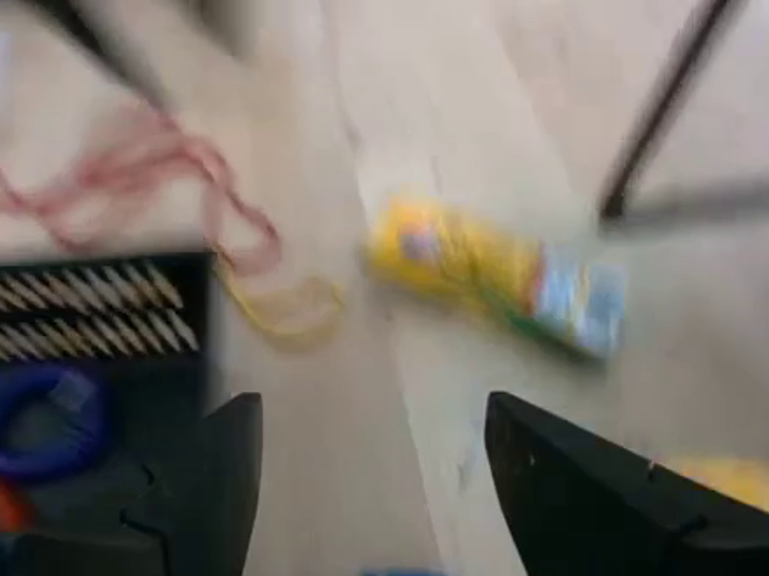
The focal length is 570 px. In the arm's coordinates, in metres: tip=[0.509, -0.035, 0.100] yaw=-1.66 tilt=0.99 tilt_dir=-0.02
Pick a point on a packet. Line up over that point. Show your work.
Packet: at (491, 270)
Where the gripper would land: (381, 538)
Offset right in the image ≈ 0.045 m
Offset up in the image ≈ 0.082 m
Image right, in the arm's axes = (cos(yaw), sin(yaw)) = (cos(-1.66), sin(-1.66)) = (-0.089, -0.996)
Image up, in the arm's axes = (-sin(yaw), cos(yaw)) = (0.996, -0.089)
Move = offset right × image right + offset up × image up = 0.045 × (-0.089, -0.996) + 0.082 × (0.996, -0.089) = (0.078, -0.052) m
Goal = tip + move = (0.509, -0.035) + (0.078, -0.052) = (0.587, -0.087) m
Length of the move = √(0.078² + (-0.052)²) = 0.094 m
Lined up before the move (within 0.02 m)? 0.094 ≥ 0.02, so no
